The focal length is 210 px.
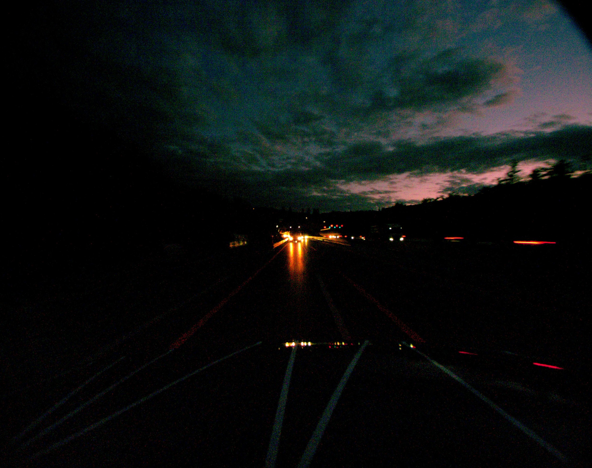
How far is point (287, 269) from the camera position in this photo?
32.9ft

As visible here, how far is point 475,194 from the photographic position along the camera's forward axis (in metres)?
57.2

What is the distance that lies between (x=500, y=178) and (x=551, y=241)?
135 ft

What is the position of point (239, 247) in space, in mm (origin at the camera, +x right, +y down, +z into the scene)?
(-8456, 1609, 30516)

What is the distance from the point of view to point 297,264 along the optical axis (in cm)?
1182

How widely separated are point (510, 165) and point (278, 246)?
52.9 metres

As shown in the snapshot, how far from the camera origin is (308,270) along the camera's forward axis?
9.83 meters

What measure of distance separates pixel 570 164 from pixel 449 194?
29073 mm

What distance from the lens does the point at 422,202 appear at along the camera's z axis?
237 feet

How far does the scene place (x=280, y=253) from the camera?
18.9 m

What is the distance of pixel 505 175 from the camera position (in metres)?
46.2

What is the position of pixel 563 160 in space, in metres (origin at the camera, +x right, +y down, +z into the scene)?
(47.18, -13.45, 36.82)

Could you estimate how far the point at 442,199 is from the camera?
68877mm

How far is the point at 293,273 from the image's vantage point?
29.8ft

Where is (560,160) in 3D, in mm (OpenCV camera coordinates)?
(46717, -13387, 36925)
